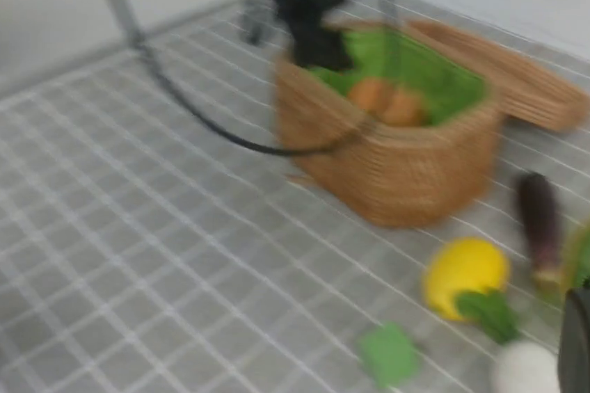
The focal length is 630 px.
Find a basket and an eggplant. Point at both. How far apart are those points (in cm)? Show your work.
Basket: pixel (543, 99), depth ≈ 69.7 cm
Eggplant: pixel (536, 200), depth ≈ 64.8 cm
Gap in the image plane ≈ 11.2 cm
Depth gap = 69.7 - 64.8 = 4.9 cm
Total distance = √(gap in the image plane² + depth gap²) = √(11.2² + 4.9²) = 12.2 cm
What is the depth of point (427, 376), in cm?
53.2
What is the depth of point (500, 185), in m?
0.722
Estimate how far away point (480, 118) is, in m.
0.606
